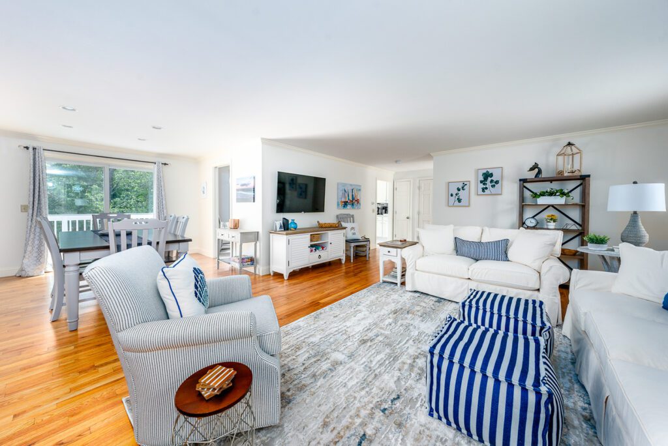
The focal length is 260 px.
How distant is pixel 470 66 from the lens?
2113 millimetres

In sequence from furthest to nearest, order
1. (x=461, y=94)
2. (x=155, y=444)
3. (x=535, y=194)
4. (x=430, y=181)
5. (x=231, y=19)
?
(x=430, y=181) > (x=535, y=194) > (x=461, y=94) > (x=231, y=19) > (x=155, y=444)

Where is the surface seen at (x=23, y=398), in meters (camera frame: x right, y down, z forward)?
(-1.88, 1.06, 1.60)

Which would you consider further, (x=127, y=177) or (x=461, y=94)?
(x=127, y=177)

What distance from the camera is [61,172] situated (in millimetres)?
4629

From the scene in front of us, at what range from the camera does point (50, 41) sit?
1789mm

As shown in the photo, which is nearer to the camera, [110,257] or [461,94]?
[110,257]

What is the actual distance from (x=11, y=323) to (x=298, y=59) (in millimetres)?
3649

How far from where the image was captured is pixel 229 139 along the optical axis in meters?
4.44

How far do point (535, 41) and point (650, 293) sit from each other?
190 centimetres

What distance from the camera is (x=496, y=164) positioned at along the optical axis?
464 centimetres

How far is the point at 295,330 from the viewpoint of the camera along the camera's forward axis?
7.96 ft

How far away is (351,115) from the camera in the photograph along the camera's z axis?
10.7 ft

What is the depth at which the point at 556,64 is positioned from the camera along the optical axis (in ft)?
6.88

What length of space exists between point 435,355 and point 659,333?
3.74 feet

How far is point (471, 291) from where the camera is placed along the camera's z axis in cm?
241

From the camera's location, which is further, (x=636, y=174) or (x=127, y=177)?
(x=127, y=177)

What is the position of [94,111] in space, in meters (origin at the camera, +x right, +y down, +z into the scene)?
(-2.82, -1.31, 3.12)

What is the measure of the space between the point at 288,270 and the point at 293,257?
0.24 meters

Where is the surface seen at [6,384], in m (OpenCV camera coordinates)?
(-2.13, 1.05, 1.72)

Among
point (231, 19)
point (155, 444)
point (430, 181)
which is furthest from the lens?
point (430, 181)

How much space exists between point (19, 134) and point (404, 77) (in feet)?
19.2

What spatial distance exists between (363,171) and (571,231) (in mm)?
4188
